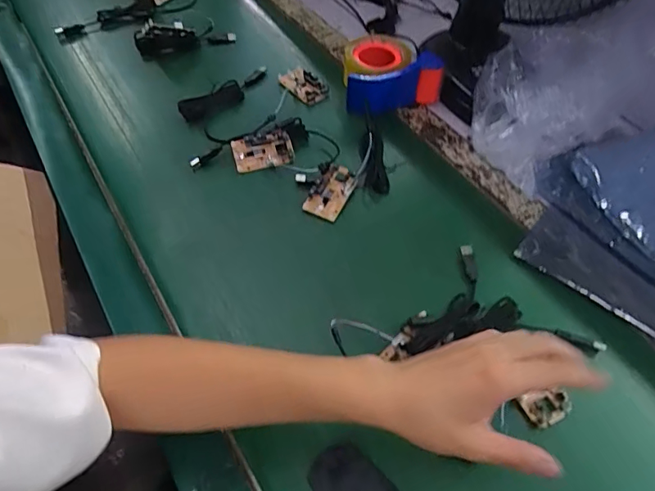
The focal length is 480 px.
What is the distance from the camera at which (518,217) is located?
0.603m

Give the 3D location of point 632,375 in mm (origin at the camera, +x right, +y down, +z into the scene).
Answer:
(306, 130, 479)

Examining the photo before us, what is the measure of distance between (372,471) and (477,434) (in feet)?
0.390

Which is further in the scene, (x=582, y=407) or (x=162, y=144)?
(x=162, y=144)

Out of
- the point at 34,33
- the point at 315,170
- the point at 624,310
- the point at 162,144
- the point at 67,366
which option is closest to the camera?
the point at 67,366

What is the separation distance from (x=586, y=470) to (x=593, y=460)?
0.012 metres

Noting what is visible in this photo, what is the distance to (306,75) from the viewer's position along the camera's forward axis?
766 millimetres

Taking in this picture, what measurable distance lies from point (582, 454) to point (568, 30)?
52.1 cm

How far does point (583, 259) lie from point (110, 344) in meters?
0.512

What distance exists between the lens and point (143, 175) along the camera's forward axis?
0.636 m

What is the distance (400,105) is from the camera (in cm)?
74.2

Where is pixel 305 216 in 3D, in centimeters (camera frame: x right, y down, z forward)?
(-2.7, -3.7, 60.0)

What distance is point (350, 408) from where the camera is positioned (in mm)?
346

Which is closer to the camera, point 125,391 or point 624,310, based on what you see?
point 125,391

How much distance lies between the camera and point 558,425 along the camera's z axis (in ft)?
1.511

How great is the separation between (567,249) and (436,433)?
34.0cm

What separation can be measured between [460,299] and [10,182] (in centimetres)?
60.1

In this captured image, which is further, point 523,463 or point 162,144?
point 162,144

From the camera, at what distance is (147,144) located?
2.268 feet

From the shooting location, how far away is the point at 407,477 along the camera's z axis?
17.79 inches

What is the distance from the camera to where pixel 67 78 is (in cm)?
77.9

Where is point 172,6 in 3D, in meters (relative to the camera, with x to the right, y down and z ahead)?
(-0.309, -0.475, 0.949)

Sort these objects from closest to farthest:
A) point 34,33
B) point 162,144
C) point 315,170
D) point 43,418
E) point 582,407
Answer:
point 43,418 → point 582,407 → point 315,170 → point 162,144 → point 34,33
